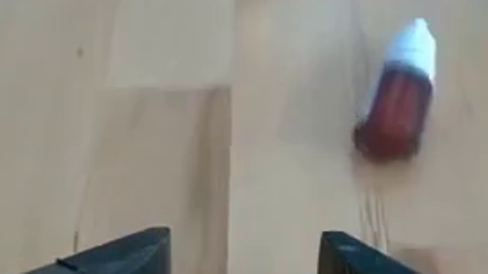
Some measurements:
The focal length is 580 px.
How wide does the stray bottle located at x=390, y=128 measure?
Answer: About 0.6 inches
Checking: how far is the stray bottle located at x=390, y=128 from my camera right now?
Answer: About 6.3 inches
